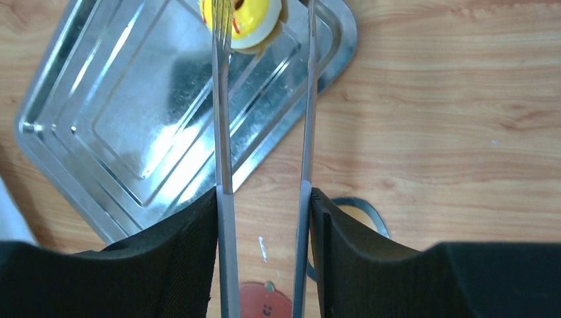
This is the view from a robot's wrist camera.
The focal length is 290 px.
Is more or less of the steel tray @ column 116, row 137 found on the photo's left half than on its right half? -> more
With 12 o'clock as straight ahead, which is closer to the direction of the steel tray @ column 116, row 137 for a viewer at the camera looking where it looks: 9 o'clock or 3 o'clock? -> 9 o'clock
